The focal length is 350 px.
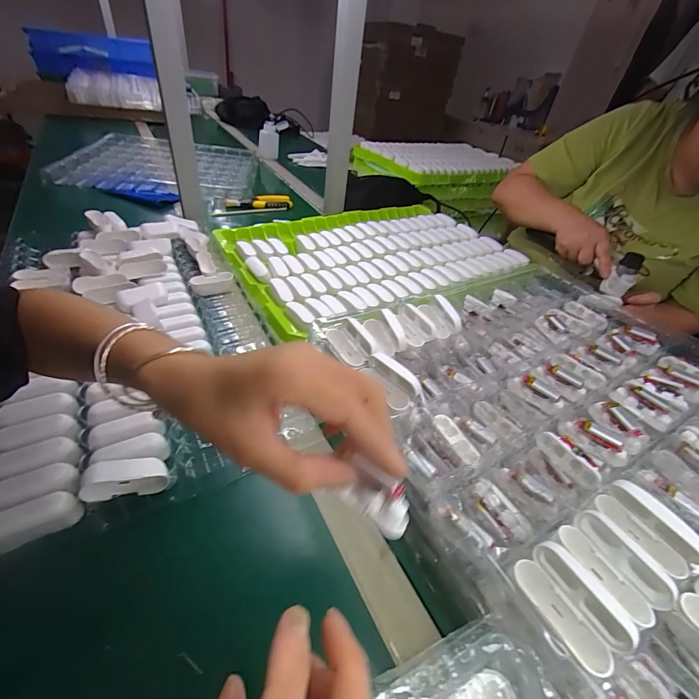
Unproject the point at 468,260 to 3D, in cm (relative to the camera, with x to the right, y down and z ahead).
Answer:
(24.4, -18.2, 71.0)

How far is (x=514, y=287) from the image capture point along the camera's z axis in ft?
1.853

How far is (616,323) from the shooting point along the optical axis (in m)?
0.495

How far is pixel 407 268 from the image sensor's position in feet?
2.166

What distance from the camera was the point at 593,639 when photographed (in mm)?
222

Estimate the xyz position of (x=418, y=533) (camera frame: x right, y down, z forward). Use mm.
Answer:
(63, 169, 320)

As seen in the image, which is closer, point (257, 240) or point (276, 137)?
point (257, 240)

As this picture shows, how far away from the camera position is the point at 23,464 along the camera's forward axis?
31.0 cm

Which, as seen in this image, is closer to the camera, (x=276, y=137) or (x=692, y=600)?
(x=692, y=600)

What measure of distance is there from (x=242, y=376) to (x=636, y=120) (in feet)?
3.010

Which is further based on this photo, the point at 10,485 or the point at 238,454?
the point at 10,485

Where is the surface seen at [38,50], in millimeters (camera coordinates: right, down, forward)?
(-1366, -1313, 1525)

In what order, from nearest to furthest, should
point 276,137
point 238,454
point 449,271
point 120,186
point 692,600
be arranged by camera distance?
point 238,454
point 692,600
point 449,271
point 120,186
point 276,137

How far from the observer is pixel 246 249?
2.149 feet

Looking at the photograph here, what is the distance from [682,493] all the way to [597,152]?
696mm

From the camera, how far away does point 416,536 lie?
12.58 inches

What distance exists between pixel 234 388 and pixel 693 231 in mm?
923

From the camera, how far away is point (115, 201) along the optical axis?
0.825 meters

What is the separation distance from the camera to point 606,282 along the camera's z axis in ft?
2.120

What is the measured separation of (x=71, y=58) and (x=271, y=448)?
7.445 ft

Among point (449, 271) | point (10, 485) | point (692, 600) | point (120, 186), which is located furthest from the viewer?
point (120, 186)

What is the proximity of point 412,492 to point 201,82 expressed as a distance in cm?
260.6

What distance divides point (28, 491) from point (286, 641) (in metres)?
0.293
